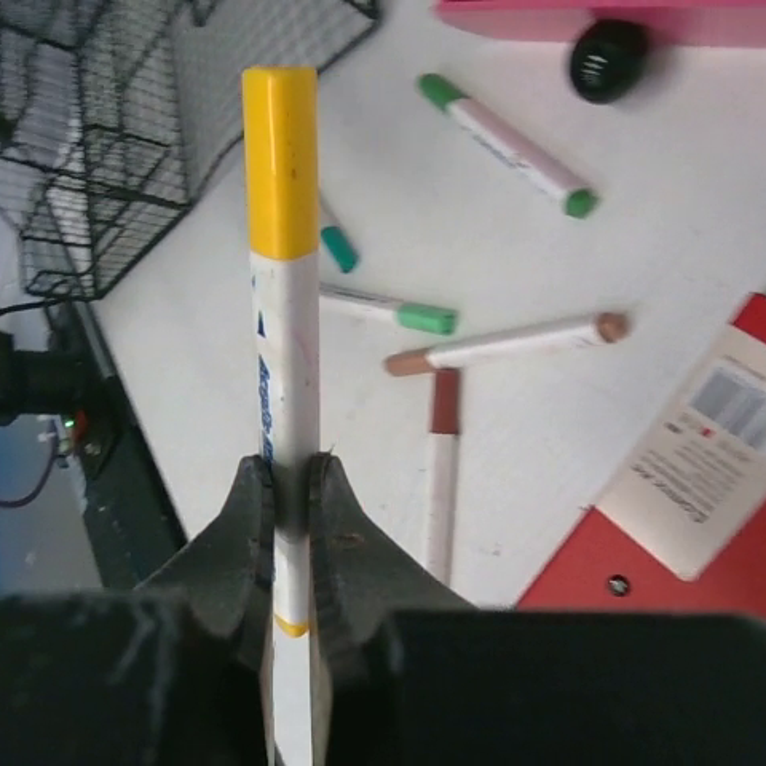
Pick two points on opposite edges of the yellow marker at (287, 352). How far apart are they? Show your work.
Real span ≈ 1.1 cm
Endpoints: (259, 353), (318, 351)
Apparent span = sqrt((318 - 259)^2 + (353 - 351)^2) = 59 px
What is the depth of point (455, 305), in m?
0.340
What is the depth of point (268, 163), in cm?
11.6
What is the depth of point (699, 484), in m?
0.232
